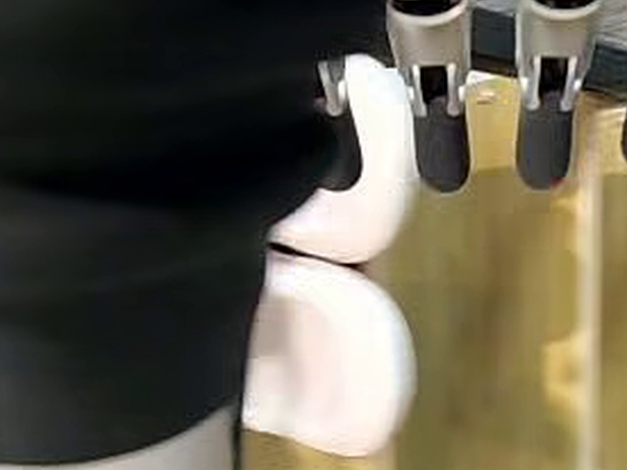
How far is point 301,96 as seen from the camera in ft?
0.21

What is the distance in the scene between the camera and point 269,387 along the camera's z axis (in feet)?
1.18

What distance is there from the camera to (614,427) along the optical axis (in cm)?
59.0

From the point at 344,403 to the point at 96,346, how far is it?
0.868ft

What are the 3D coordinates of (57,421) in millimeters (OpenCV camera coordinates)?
(-20, 15, 57)

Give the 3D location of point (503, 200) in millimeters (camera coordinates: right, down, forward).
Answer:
(128, -23, 472)

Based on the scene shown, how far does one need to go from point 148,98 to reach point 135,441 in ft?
0.09

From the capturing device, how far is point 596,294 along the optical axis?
43.1 centimetres

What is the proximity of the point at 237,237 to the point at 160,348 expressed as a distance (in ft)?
0.04

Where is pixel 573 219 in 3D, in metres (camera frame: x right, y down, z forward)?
(0.162, -0.011, 0.430)

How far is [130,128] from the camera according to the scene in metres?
0.05

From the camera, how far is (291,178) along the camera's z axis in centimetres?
6.3

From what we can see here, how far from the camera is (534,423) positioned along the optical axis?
455mm

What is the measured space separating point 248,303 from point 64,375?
0.02m

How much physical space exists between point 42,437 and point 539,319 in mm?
429

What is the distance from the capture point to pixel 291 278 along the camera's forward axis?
1.105 feet

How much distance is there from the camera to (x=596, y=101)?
0.43m

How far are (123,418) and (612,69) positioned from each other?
41.4 cm
